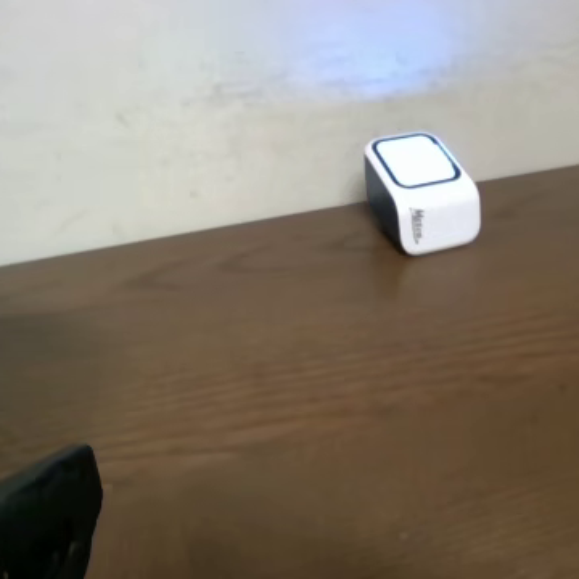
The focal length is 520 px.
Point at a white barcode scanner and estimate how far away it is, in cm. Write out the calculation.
Location: (420, 190)
Opposite edges: (370, 202), (471, 181)
Span in the image = √((471 - 370)² + (202 - 181)²) = 103 px
Actual span ≈ 10.5 cm
Distance = focal length × actual span / span in the image = 520 × 10.5 / 103 = 53.0 cm
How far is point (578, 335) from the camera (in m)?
0.40
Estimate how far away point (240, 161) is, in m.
0.58
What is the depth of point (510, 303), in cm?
43.9
